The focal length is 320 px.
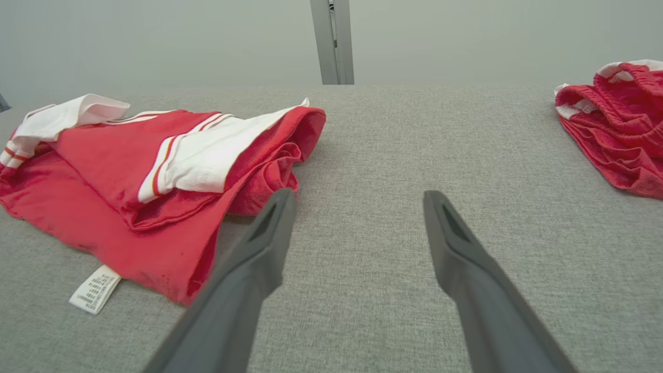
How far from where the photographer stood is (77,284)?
0.216m

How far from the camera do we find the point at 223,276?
0.076 meters

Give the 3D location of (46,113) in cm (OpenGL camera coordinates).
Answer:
(-28.9, 7.5, -32.9)

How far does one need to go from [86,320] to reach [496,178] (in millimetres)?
287

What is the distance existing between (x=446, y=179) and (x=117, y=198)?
24.7 cm

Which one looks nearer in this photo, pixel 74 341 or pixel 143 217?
pixel 74 341

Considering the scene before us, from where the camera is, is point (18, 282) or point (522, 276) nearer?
point (522, 276)

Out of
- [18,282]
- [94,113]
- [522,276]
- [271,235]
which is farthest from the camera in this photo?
[94,113]

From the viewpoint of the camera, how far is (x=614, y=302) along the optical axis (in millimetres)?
162

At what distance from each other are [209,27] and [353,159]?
620mm

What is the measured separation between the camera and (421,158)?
0.267m

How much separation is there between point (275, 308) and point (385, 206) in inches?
3.88

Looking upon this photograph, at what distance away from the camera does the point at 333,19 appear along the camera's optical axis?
0.656 meters

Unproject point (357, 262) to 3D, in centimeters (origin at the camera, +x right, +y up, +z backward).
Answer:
(1.6, -4.6, -19.9)

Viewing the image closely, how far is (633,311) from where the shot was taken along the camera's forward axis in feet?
0.517

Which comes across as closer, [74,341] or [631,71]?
[74,341]

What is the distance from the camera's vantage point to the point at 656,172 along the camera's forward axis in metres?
0.204

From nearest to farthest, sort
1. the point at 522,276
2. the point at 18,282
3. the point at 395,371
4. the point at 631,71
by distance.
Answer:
1. the point at 395,371
2. the point at 522,276
3. the point at 18,282
4. the point at 631,71

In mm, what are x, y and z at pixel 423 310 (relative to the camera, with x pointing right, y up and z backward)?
(49, -66, -173)

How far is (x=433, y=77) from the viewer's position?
2.233 feet

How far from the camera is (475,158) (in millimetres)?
261

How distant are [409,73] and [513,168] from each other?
1.651 feet

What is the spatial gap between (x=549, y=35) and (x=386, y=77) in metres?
0.326
